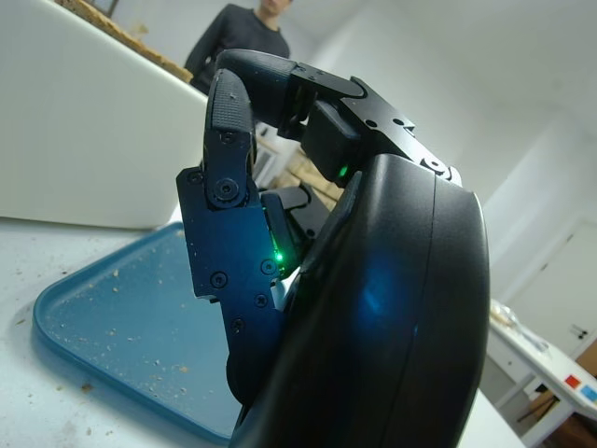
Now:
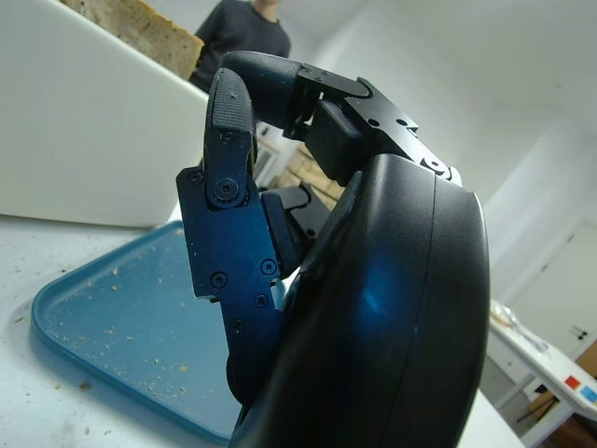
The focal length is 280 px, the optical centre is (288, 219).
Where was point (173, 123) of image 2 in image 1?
[173, 125]
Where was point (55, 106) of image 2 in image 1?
[56, 109]
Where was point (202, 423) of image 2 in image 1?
[203, 423]
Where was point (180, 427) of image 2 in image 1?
[181, 427]
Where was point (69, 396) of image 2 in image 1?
[71, 397]
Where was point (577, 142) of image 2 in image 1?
[576, 141]
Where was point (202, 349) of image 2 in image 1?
[203, 350]
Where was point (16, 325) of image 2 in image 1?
[17, 327]
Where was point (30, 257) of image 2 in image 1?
[31, 259]
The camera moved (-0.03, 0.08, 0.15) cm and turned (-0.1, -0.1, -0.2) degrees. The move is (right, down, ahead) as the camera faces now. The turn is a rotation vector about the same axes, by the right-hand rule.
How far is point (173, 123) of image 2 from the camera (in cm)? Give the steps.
In image 1: (173, 125)
Lens distortion: small
Without the rotation = (173, 125) rotated by (0.1, 0.1, 0.2) degrees = (174, 124)
Parallax in x = 174 - 173 = 1 px, too small to triangulate
Depth: about 27.8 cm
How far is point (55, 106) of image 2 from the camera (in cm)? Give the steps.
In image 1: (56, 109)
Lens distortion: small
Without the rotation = (56, 109) rotated by (0.1, 0.1, 0.2) degrees = (57, 108)
Parallax in x = 57 - 55 = 2 px, too small to triangulate
Depth: about 19.7 cm
